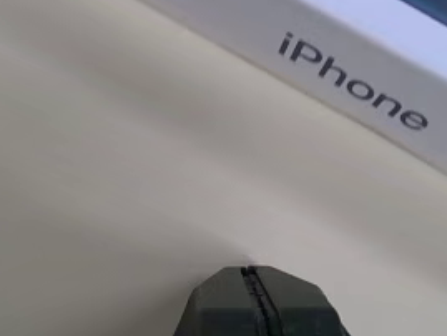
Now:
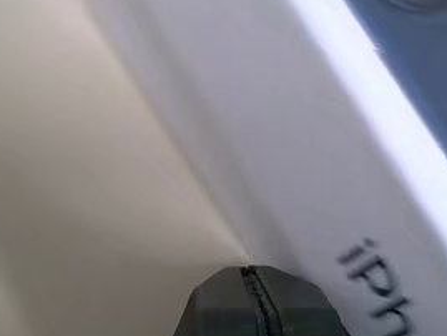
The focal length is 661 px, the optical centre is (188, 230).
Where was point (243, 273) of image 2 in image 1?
on the gripper
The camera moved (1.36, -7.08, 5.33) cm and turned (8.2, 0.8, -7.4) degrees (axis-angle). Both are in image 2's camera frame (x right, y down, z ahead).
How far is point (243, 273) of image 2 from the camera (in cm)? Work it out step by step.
In image 1: it moves with the camera, so can't triangulate
Estimated depth ≈ 8.9 cm
